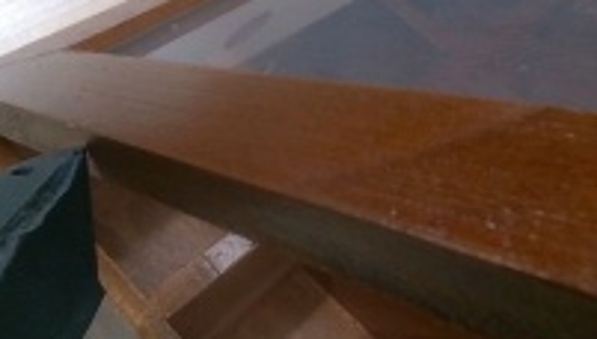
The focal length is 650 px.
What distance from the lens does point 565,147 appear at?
0.061 m

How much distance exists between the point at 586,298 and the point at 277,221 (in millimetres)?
34

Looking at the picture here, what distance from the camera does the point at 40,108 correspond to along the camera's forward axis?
120 millimetres

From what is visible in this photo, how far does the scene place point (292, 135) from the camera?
0.078 meters

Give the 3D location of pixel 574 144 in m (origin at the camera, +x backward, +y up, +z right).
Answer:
(-0.061, 0.002, 0.026)

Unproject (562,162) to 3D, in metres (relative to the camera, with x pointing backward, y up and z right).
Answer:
(-0.059, 0.001, 0.024)

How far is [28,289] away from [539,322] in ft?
0.180

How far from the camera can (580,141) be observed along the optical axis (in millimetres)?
61

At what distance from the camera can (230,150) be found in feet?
0.262

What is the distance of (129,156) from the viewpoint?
0.093 m

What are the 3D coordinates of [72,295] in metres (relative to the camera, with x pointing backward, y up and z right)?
(-0.085, -0.017, -0.030)

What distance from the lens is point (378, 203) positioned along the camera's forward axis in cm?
6.1

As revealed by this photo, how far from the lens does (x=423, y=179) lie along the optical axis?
62mm

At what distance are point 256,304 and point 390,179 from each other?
0.457ft

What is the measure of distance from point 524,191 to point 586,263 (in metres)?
0.010

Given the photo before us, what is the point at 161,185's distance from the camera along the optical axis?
89 mm

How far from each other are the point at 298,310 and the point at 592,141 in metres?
0.147

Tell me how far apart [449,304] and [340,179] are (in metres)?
0.017
